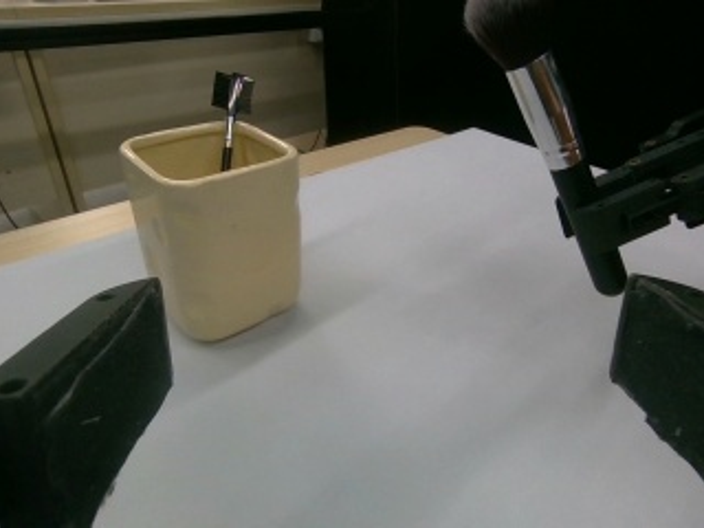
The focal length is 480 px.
Q1. Which lies at a shorter distance from the camera: the thin dark-tipped brush at (232, 111) or the spot at pixel (51, 383)?
A1. the spot at pixel (51, 383)

Q2. From where the camera sits, does the large makeup brush at (557, 133) lie nearer than the cream square cup at (214, 232)?
A2. yes

Q3. Is it the case that the spot at pixel (245, 500) is closer to the camera than the spot at pixel (1, 452)?
A3. no

Q4. i need the depth for the spot at pixel (383, 465)
[centimetres] Round it.
A4. roughly 23 cm

Q5. How far do you reckon the cream square cup at (214, 232) is from the spot at pixel (245, 500) in centimetres? Round it.
A5. roughly 13 cm

Q6. Distance of the thin dark-tipped brush at (232, 111) relative to the large makeup brush at (557, 133) in centimetres? Round it.
A6. roughly 19 cm

